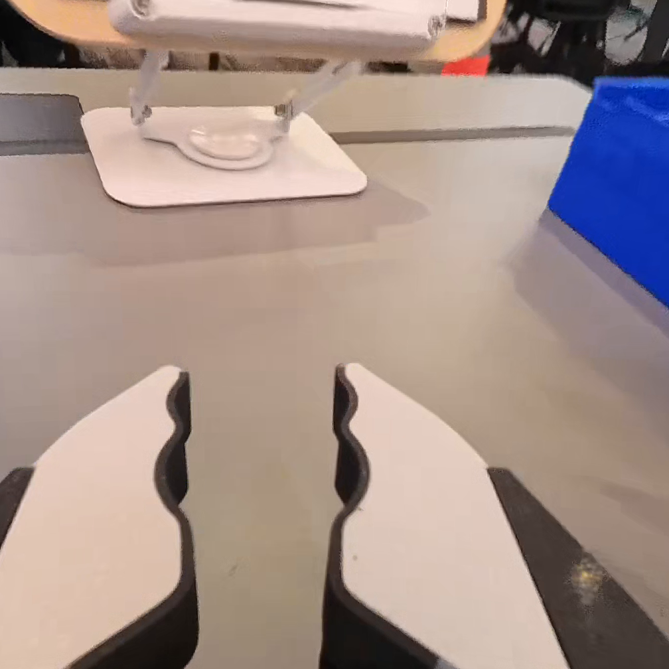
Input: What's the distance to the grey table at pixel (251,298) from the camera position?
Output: The grey table at pixel (251,298) sits about 353 mm away.
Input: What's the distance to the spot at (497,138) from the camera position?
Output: The spot at (497,138) sits about 653 mm away.
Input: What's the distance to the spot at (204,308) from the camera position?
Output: The spot at (204,308) sits about 336 mm away.
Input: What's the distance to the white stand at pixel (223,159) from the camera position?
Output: The white stand at pixel (223,159) sits about 468 mm away.
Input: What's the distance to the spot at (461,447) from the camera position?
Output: The spot at (461,447) sits about 99 mm away.
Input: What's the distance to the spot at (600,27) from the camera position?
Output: The spot at (600,27) sits about 3260 mm away.
